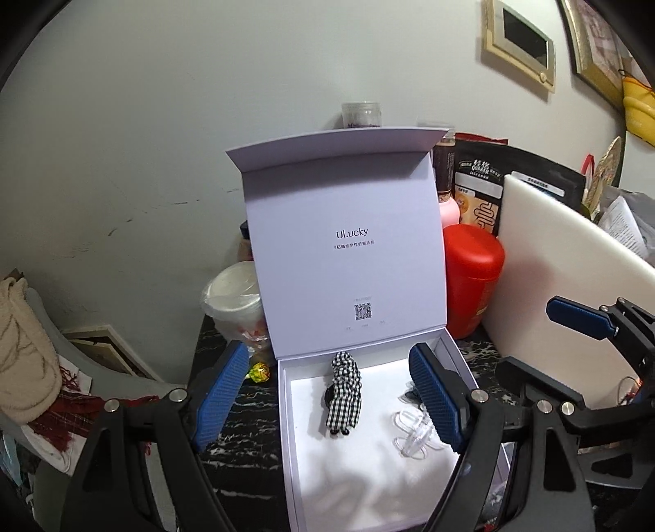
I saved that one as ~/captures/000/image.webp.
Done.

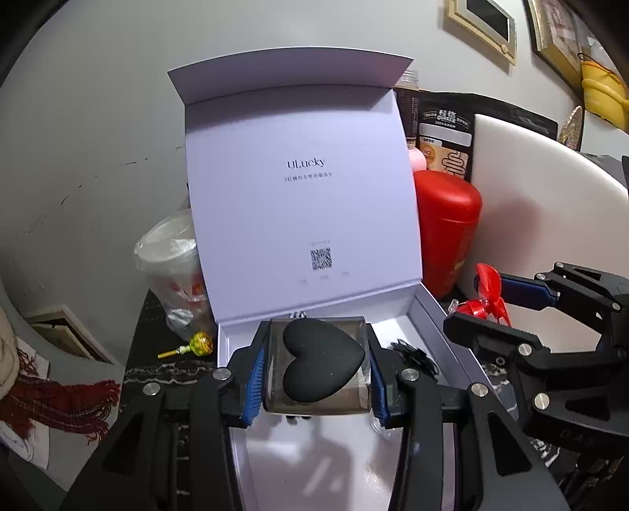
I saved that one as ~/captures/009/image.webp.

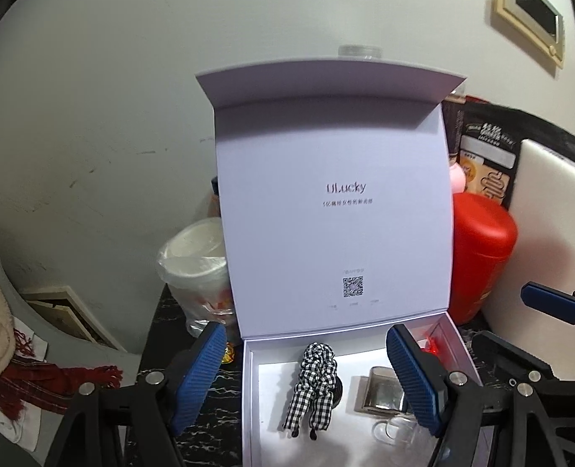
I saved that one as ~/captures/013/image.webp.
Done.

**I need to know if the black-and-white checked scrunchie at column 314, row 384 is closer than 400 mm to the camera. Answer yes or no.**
yes

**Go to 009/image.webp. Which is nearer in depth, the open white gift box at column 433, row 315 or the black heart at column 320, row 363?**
The black heart is nearer the lens.

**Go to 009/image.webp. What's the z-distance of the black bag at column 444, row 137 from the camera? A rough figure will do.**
Approximately 277 mm.

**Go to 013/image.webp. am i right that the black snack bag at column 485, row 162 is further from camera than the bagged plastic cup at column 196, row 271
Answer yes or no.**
yes

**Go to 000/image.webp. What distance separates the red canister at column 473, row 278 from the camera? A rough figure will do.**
268 mm.

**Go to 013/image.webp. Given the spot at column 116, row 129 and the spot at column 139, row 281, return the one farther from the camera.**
the spot at column 139, row 281

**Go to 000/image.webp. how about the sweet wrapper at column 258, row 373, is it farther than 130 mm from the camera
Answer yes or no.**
yes

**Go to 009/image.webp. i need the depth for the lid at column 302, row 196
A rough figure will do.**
That's 214 mm.

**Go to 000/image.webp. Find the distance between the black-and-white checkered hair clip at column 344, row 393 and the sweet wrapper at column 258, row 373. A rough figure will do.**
I'd say 130 mm.

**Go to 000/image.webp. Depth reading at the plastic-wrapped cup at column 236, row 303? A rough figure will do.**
It's about 272 mm away.

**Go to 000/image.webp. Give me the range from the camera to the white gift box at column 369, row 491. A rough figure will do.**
The depth is 201 mm.

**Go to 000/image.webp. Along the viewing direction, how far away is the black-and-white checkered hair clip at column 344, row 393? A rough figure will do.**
About 253 mm.

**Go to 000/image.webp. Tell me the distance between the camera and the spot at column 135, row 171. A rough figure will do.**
Estimated at 334 mm.

